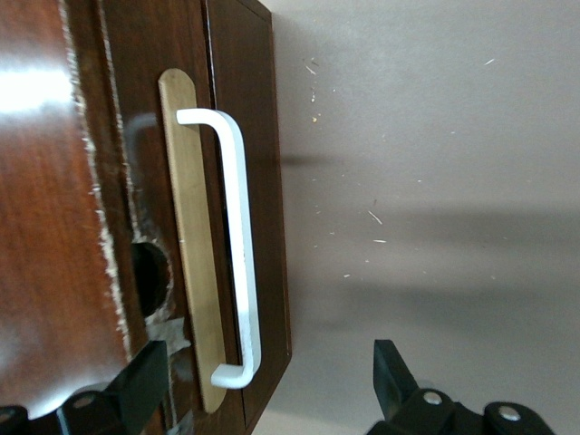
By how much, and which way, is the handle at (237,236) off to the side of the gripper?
left by 0.018 metres

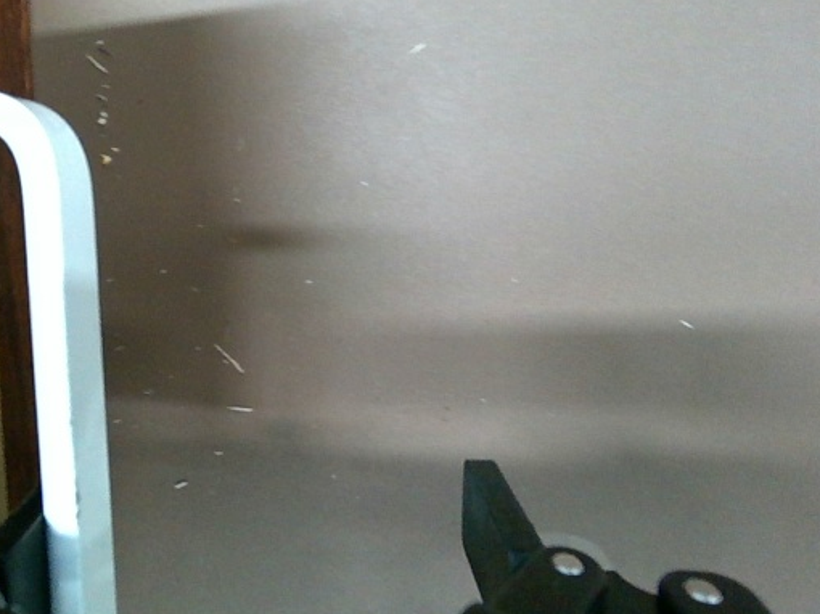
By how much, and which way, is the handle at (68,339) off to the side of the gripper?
left by 0.036 metres

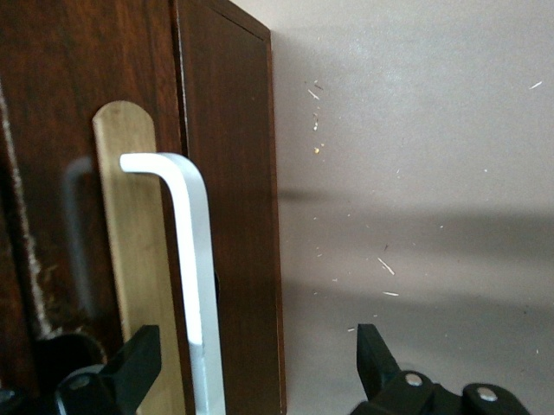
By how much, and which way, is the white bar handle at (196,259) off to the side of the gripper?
left by 0.021 metres

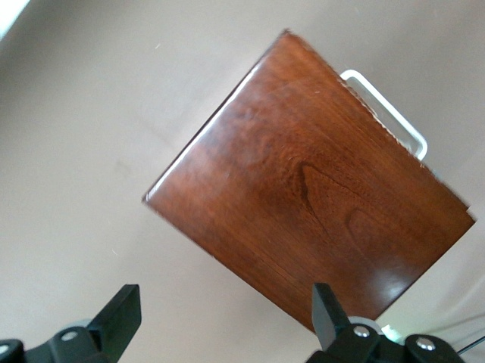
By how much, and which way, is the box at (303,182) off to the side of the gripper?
right by 0.080 metres

